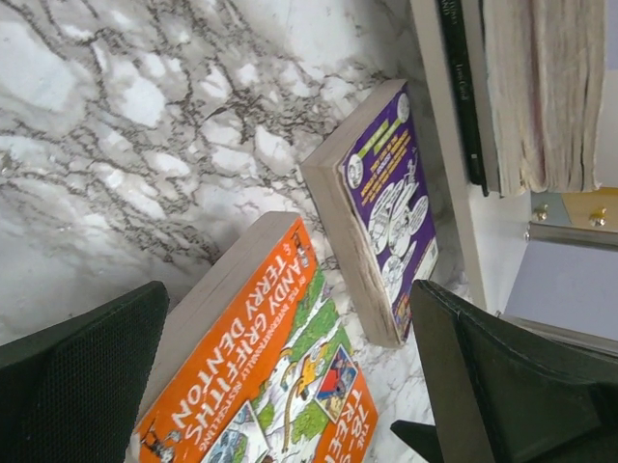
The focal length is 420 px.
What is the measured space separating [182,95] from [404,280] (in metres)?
0.250

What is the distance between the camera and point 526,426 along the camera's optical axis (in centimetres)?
7.2

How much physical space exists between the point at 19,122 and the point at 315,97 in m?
0.179

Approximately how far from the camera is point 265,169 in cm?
25.7

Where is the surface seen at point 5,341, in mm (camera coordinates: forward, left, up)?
(159, 117, -43)

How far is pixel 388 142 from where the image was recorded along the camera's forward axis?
32.2 centimetres

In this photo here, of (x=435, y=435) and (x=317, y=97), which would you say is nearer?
(x=317, y=97)

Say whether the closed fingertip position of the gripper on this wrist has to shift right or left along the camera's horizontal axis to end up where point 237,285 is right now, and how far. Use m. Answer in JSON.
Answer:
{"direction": "left", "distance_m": 0.024}

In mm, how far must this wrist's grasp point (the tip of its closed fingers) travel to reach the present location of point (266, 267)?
50

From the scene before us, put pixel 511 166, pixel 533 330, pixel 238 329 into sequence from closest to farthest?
pixel 238 329 → pixel 511 166 → pixel 533 330

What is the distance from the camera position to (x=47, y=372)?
0.078 m

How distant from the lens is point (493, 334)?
0.093 metres

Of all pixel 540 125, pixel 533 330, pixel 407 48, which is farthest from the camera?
pixel 533 330

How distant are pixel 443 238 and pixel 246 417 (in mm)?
374

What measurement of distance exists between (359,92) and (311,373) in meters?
0.212

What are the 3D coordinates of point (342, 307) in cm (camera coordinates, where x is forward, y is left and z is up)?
(34.8, -2.8, -6.3)

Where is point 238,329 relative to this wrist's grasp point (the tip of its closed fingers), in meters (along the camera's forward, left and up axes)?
(0.035, 0.024, -0.023)

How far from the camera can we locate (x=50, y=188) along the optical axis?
6.51 inches

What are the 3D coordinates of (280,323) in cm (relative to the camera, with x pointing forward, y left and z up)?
(21.0, 1.4, -4.6)

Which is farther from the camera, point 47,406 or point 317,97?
point 317,97

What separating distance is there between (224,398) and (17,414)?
0.385ft

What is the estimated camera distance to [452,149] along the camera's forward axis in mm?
337

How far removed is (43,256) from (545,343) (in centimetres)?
17.6

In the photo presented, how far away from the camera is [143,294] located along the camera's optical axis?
127 millimetres

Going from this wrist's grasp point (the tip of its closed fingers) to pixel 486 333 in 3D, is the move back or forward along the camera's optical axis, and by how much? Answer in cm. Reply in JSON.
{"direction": "back", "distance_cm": 5.5}

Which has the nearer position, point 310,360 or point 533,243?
point 310,360

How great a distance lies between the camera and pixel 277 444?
215mm
